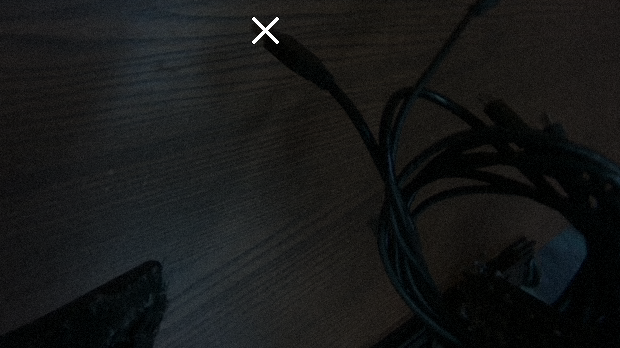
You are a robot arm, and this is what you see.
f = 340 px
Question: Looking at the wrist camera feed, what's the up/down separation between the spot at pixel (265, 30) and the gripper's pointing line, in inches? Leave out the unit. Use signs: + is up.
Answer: 2.1

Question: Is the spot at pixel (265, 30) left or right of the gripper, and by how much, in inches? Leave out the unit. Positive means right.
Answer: -1.4

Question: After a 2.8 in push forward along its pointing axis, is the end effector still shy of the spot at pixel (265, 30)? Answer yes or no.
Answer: yes

